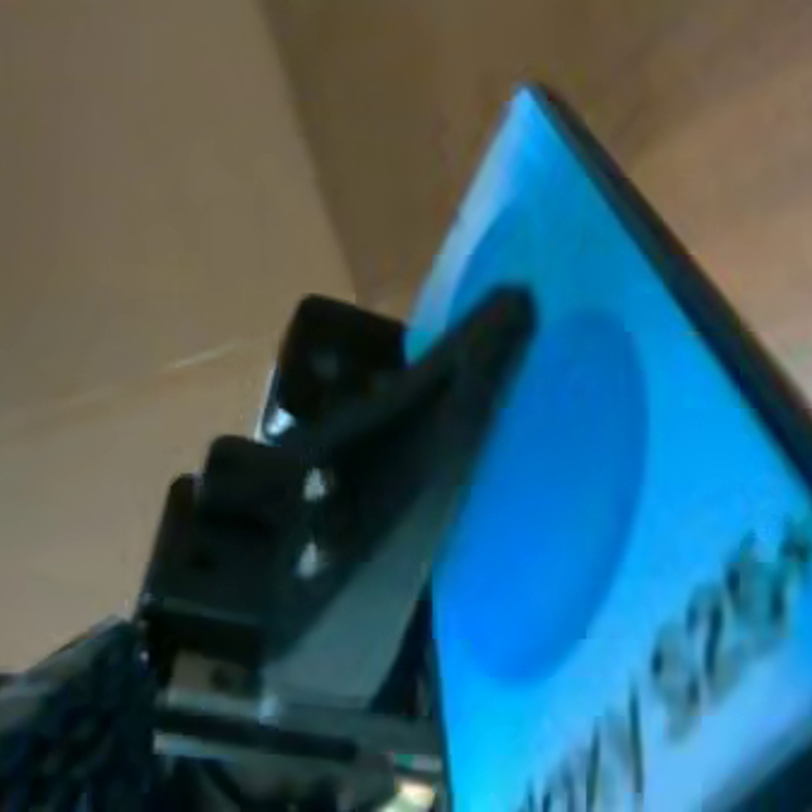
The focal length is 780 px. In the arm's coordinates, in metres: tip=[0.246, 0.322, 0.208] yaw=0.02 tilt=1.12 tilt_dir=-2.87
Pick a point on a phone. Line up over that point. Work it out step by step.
Phone: pixel (697, 630)
Where the gripper would land: (564, 603)
Offset right in the image ~ 0.018 m
Offset up in the image ~ 0.017 m (as if seen from straight overhead; perspective puts the point's pixel below the landing spot)
Image right, in the arm's axes = (cos(yaw), sin(yaw)) = (cos(0.02), sin(0.02)) = (1.000, 0.020)
Image up, in the arm's axes = (-sin(yaw), cos(yaw)) = (-0.020, 1.000)
Move = offset right * image right + offset up * image up = 0.018 * (1.000, 0.020) + 0.017 * (-0.020, 1.000) = (0.018, 0.017) m
Goal = tip + move = (0.246, 0.322) + (0.018, 0.017) = (0.264, 0.339) m
Distance to move = sqrt(0.018**2 + 0.017**2) = 0.025 m
Lined up already (within 0.02 m)? 0.025 >= 0.02, so no
